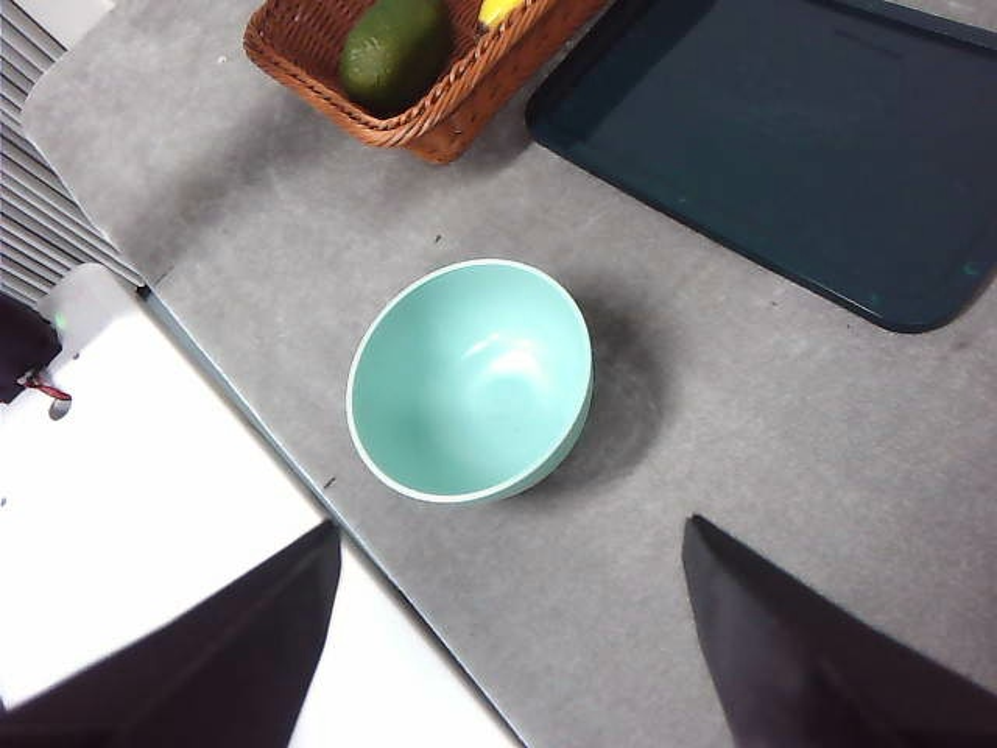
* **the dark flat tray at (778, 139) from fingertips, gripper axes:** 140 millimeters right, 52 millimeters up, 285 millimeters forward
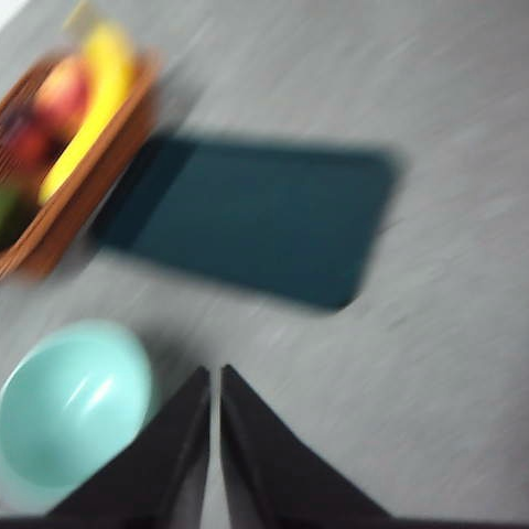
* **the bowl at (69, 414) from fingertips, gripper axes:** 111 millimeters left, 177 millimeters down, 213 millimeters forward
